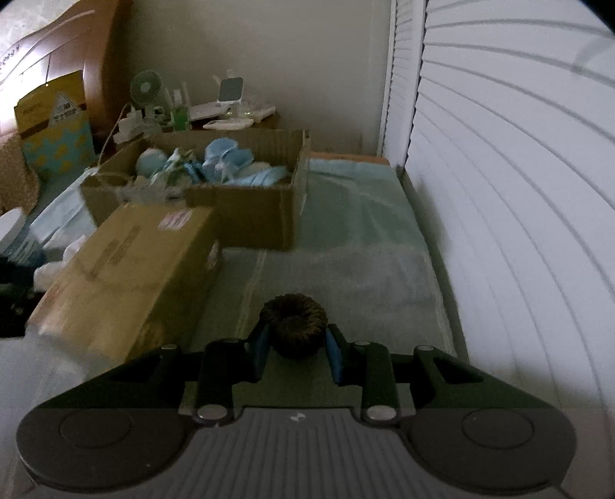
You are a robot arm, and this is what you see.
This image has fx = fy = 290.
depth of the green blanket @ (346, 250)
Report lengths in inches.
Roughly 9.5in from the viewpoint.
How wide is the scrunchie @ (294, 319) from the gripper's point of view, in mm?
Looks like 29mm.
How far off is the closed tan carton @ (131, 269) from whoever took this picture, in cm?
Estimated at 14.8cm.
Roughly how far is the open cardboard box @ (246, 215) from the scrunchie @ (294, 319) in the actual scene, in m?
About 0.110m.
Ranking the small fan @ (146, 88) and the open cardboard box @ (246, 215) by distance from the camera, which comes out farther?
I think the small fan.
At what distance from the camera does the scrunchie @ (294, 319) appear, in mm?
Around 135mm.
